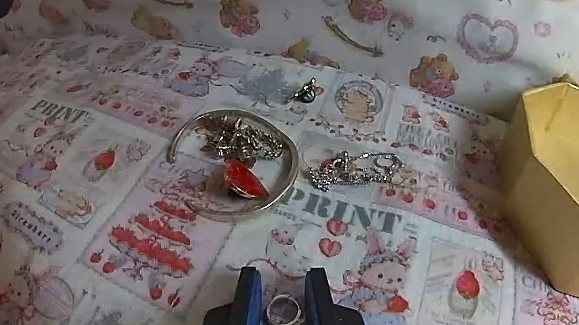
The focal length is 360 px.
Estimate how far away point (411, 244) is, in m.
0.140
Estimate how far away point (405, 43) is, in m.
0.192
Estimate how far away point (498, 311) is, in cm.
12.0
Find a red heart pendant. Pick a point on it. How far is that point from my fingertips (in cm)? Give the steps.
Where the fingertips would meet: at (285, 285), depth ≈ 12.9 cm
Red heart pendant: at (245, 179), depth ≈ 15.5 cm
Ahead = object depth - fingertip depth = 15.5 - 12.9 = 2.6 cm
Right of the fingertips ≈ -1.7 cm
Down from the fingertips ≈ -4.0 cm
Total distance = √(ahead² + right² + down²) = √(2.6² + (-1.7)² + (-4.0)²) = 5.1 cm
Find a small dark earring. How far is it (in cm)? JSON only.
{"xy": [304, 93], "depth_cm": 20.1}
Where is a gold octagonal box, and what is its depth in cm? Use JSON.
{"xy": [569, 226], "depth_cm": 11.1}
